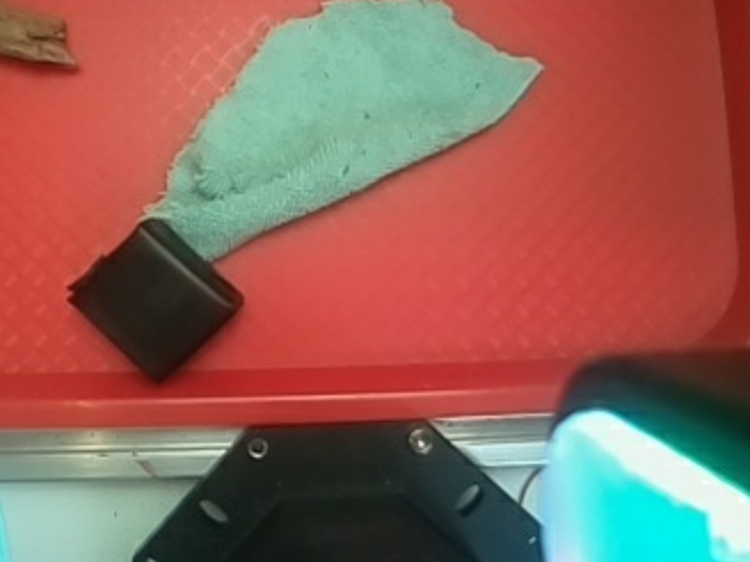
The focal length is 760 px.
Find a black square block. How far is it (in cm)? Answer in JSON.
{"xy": [154, 298], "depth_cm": 27.0}
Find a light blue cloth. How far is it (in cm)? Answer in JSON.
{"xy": [355, 115], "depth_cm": 29.1}
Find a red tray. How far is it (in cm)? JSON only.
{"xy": [273, 384], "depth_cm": 28.2}
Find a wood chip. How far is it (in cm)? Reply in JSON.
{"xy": [1, 28], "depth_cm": 28.6}
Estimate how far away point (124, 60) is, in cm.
29.7
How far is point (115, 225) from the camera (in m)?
0.292
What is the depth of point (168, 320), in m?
0.270
